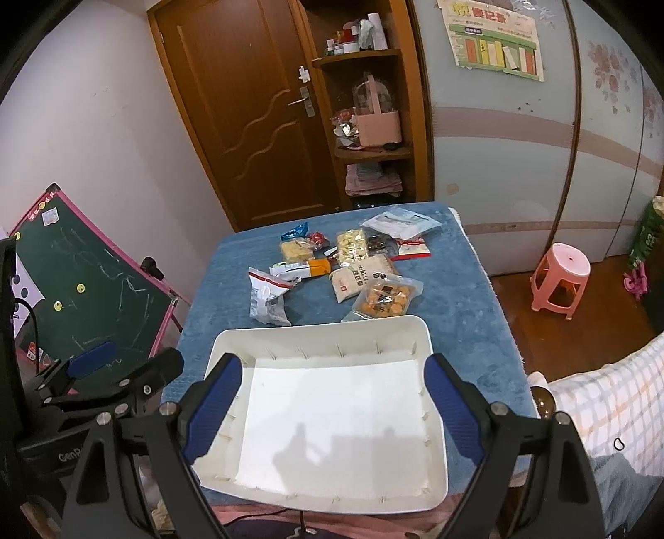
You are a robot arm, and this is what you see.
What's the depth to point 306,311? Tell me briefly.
Roughly 18.6 in.

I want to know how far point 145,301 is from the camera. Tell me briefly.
Point 145,301 sits about 27.1 in away.

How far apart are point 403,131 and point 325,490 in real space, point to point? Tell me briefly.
Around 43.2 in.

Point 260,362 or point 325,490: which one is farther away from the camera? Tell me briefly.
Looks like point 260,362.

